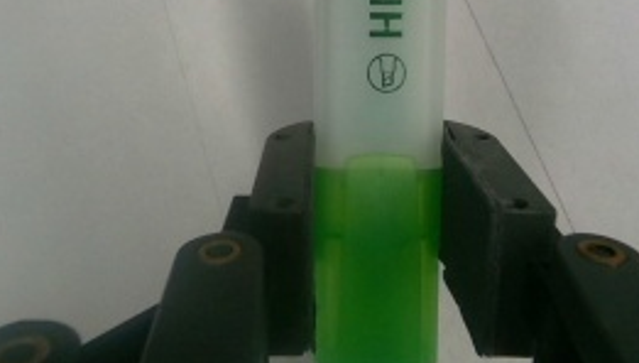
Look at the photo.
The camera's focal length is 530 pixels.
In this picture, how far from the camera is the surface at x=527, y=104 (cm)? 15.8
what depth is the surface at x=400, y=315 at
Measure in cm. 8.5
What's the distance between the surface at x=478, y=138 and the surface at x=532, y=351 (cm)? 3.4
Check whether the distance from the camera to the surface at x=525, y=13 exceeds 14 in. no
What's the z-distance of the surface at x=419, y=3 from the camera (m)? 0.079
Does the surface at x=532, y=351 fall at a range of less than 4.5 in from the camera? yes
